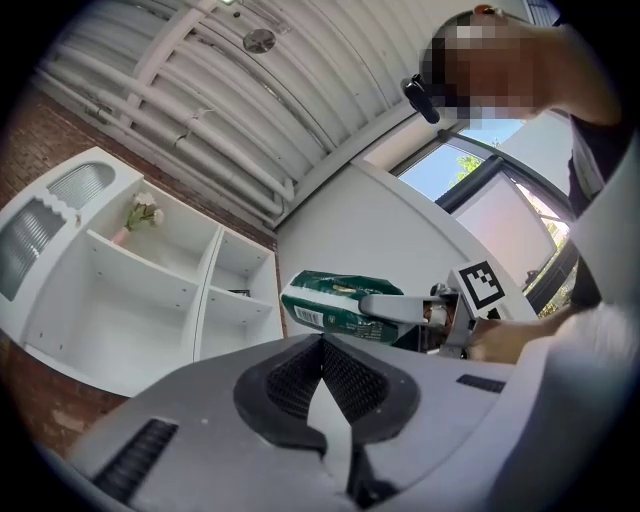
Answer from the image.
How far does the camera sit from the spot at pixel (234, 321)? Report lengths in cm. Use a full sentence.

From where the picture was taken, the spot at pixel (234, 321) is about 60.1 cm away.

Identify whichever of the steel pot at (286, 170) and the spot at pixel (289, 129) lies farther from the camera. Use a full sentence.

I don't see any steel pot in this image.

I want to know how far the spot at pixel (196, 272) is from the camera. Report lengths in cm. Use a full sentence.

The distance from the camera to the spot at pixel (196, 272) comes out to 62.2 cm.

